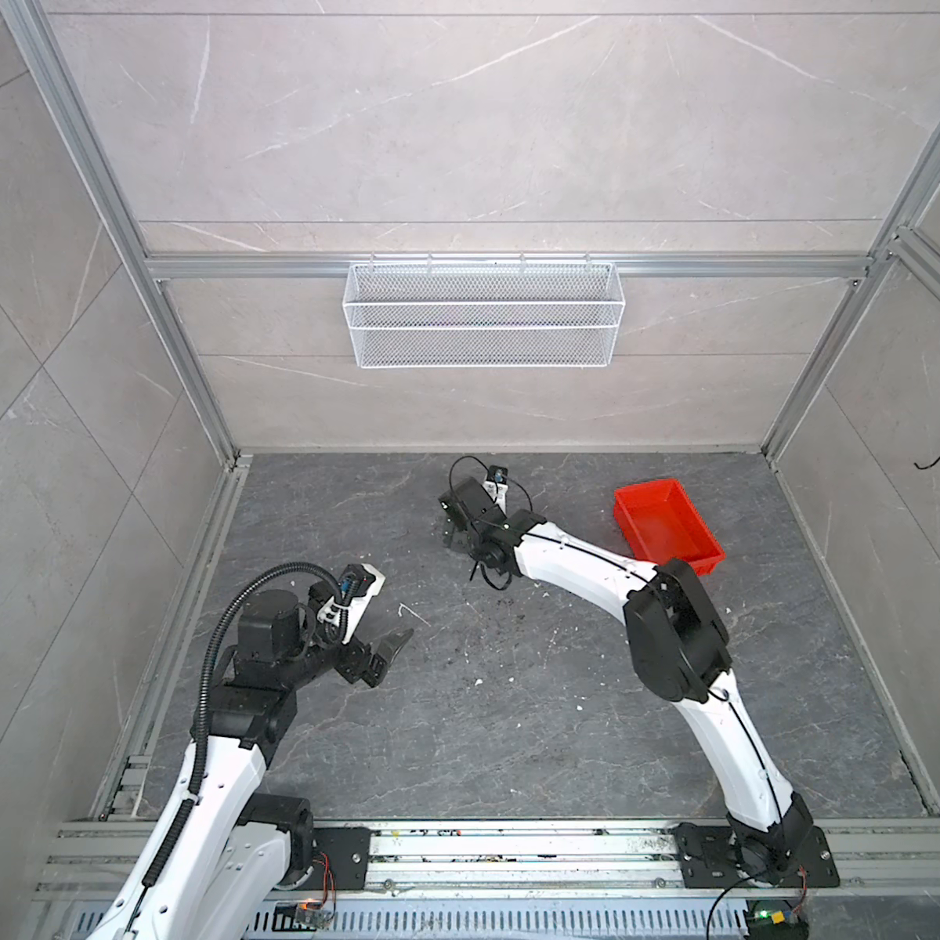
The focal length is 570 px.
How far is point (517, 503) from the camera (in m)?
1.15
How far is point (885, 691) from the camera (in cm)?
95.3
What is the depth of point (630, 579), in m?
0.61
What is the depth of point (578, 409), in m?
1.20
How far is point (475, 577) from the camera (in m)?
1.03
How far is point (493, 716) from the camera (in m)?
0.88
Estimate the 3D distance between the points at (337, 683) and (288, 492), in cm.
43.2
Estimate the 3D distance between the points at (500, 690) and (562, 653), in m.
0.12
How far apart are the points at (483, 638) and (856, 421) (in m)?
0.78
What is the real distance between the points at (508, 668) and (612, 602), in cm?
35.3
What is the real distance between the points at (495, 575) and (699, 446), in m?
0.59
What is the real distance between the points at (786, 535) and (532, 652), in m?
0.56
